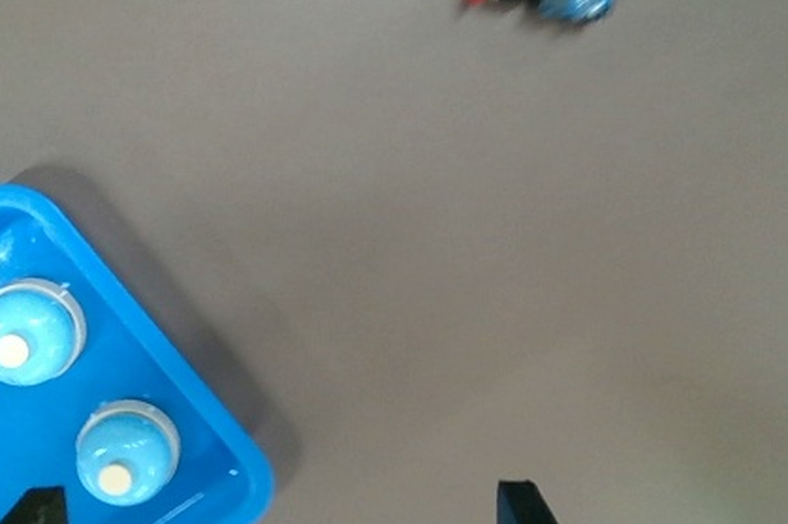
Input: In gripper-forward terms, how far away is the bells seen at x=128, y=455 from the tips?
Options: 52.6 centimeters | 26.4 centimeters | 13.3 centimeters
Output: 26.4 centimeters
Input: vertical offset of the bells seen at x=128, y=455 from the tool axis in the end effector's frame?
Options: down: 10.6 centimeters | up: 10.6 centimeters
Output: down: 10.6 centimeters
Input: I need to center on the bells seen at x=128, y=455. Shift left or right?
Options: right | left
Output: left
